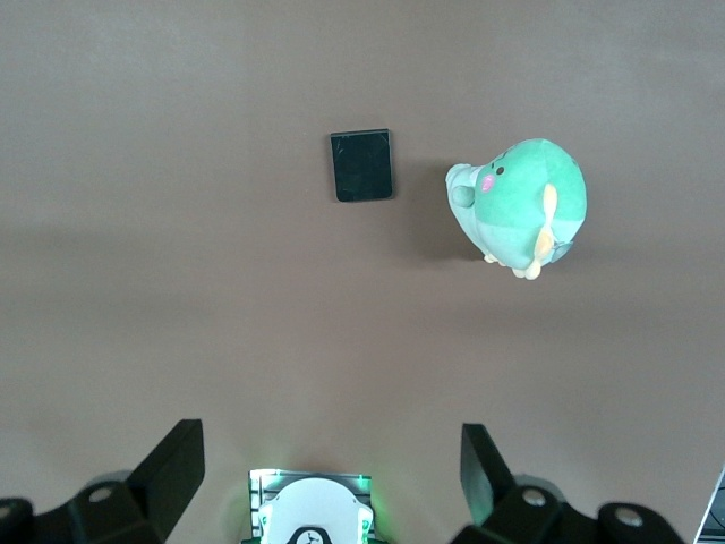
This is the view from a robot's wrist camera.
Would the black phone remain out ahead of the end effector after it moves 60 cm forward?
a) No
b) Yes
a)
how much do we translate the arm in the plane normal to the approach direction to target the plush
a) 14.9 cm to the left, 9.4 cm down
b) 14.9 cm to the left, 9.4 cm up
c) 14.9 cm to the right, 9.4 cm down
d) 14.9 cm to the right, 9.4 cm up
d)
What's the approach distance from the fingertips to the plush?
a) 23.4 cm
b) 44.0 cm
a)
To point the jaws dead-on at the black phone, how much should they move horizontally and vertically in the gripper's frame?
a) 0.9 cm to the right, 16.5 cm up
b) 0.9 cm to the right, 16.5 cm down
a)
